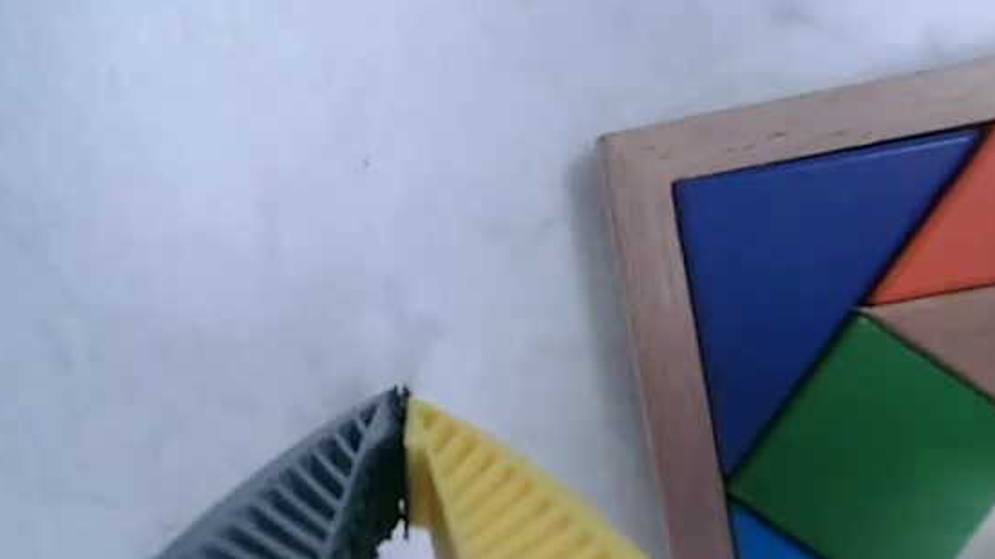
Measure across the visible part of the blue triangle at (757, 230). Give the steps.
Actual size ~ 3.3 cm
Opposite edges: (691, 179), (855, 305)
Size in pixels = sqrt((855 - 691)**2 + (305 - 179)**2) = 207 px
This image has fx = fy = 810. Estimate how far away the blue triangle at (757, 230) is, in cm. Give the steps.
Distance from the camera = focal length * actual size / size in pixels = 810 * 3.3 / 207 = 12.9 cm
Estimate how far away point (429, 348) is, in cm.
14.4
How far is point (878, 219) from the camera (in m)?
0.129
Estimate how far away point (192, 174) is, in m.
0.145
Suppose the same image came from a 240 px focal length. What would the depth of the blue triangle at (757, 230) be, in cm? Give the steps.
Distance from the camera = focal length * actual size / size in pixels = 240 * 3.3 / 207 = 3.8 cm
